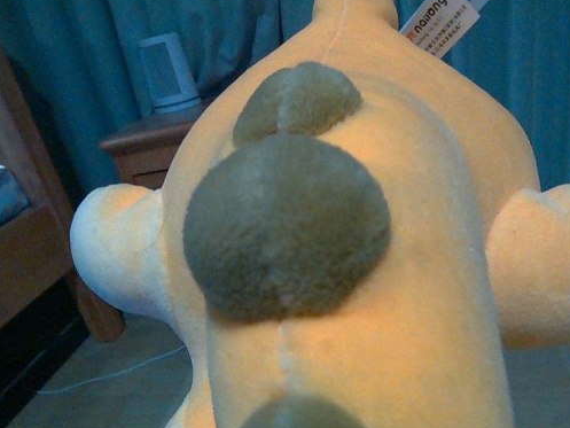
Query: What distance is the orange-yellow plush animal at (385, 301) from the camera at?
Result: 6 cm.
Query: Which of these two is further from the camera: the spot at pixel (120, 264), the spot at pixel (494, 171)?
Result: The spot at pixel (120, 264).
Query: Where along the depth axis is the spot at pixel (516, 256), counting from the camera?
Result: 11 cm.
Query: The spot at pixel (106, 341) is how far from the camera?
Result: 125 cm.
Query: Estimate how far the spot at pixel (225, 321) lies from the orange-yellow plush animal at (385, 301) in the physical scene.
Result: 2 cm.
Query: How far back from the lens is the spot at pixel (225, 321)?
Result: 7 cm.
